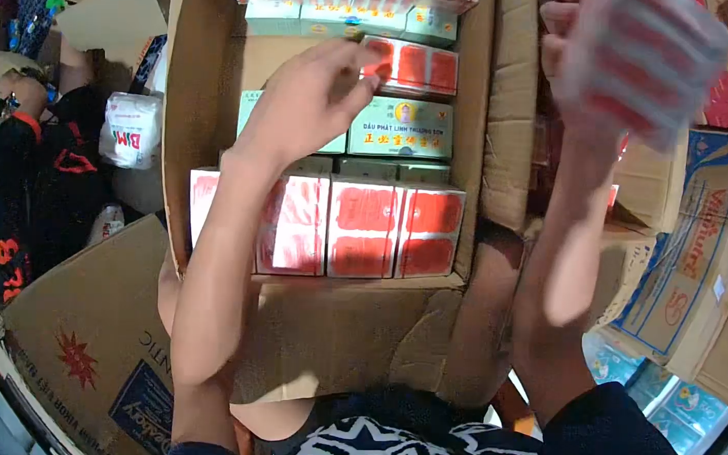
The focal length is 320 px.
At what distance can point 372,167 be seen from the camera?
0.387 meters

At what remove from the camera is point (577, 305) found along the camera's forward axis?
0.247 m

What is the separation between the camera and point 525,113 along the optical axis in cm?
26.9

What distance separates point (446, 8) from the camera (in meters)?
0.345

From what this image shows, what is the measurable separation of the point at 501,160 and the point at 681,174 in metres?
0.368

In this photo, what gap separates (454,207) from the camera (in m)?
0.370

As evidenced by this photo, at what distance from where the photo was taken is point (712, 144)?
34.1 centimetres

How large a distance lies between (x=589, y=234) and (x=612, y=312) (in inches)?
9.85

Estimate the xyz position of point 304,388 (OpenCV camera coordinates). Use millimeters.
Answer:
(-82, 205, 363)

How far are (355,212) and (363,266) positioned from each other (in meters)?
0.066

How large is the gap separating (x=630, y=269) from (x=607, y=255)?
90mm

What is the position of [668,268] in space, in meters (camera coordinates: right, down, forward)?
(0.562, 0.093, 0.383)

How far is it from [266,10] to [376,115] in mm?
205

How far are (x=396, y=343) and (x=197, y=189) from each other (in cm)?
30.0

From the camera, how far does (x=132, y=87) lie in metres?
0.707

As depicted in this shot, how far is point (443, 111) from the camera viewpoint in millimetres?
389

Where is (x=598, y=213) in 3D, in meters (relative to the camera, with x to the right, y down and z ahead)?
(0.211, -0.010, 0.230)

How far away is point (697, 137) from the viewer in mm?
375
